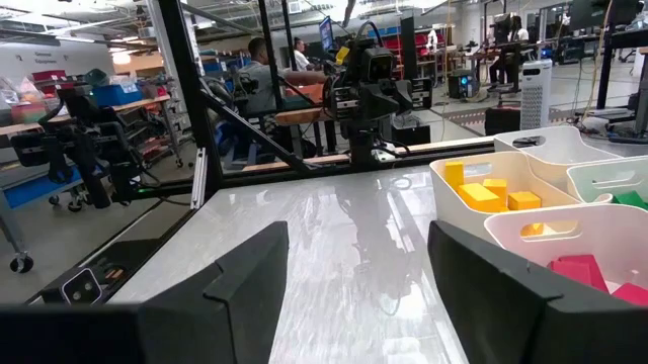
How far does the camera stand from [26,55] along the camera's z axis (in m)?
3.700

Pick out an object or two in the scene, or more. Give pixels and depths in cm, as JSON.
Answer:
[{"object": "red bin", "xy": [577, 252], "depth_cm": 32.3}]

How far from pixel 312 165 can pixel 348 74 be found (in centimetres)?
31.8

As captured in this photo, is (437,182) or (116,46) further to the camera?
(116,46)

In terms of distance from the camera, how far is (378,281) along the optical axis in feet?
1.264

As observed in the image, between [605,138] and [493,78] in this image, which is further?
[493,78]

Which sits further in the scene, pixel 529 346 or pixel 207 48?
pixel 207 48

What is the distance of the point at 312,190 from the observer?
0.723 metres

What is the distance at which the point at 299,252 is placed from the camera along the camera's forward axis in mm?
478

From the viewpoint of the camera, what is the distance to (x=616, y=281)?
1.011 feet

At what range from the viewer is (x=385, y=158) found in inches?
31.92

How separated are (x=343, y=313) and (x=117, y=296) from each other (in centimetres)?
32.5

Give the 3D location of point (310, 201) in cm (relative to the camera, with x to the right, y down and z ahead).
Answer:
(-2.9, 3.9, 66.3)

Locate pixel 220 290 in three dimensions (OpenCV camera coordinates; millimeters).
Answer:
(-20, 21, 62)

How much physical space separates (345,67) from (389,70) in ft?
0.334

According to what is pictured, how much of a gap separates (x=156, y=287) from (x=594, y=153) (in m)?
0.688

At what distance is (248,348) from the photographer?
2.86 inches

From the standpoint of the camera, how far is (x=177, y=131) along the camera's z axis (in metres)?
3.639
